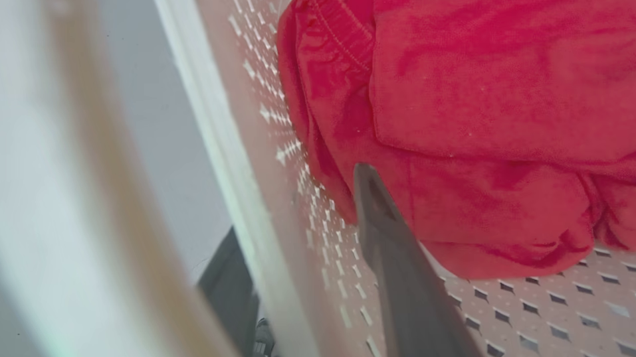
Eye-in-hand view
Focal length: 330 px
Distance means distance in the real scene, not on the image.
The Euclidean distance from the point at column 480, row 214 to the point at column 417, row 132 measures 7 centimetres.
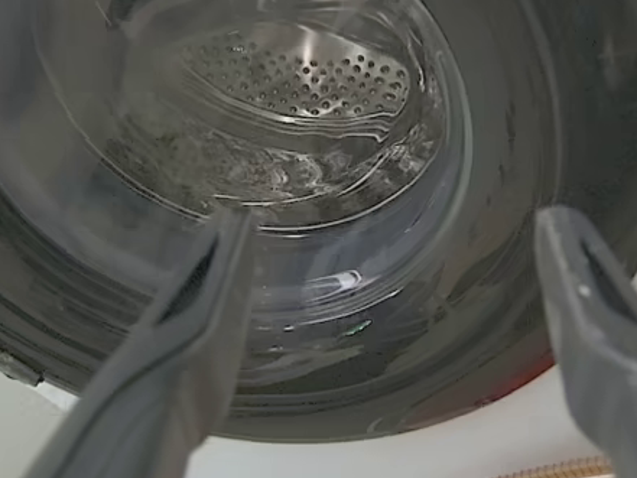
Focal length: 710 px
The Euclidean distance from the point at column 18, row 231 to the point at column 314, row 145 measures 21 centimetres.
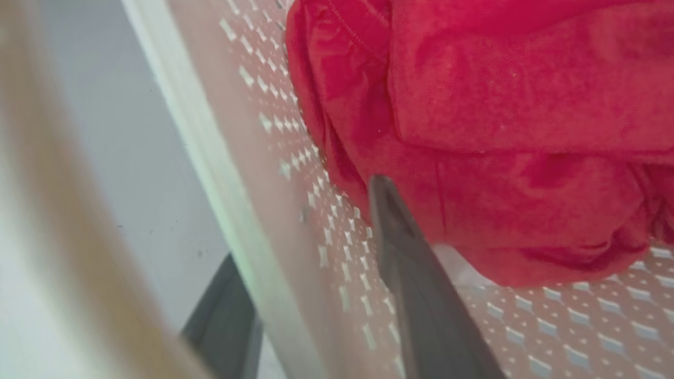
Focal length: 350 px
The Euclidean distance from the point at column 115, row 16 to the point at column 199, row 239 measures 16 centimetres.
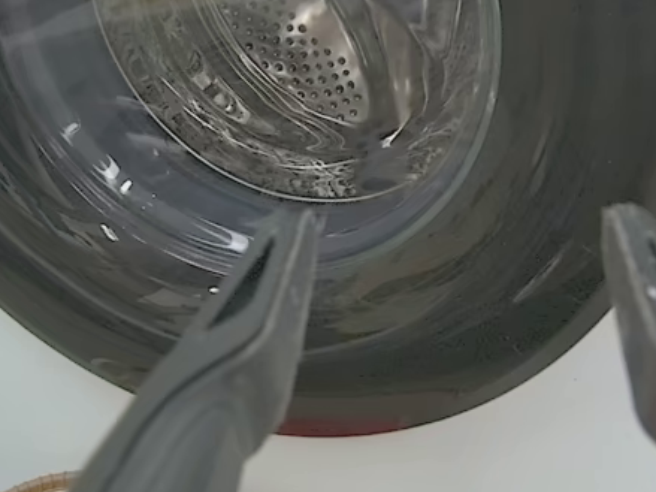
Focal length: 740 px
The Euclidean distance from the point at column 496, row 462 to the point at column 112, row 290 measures 28 centimetres.
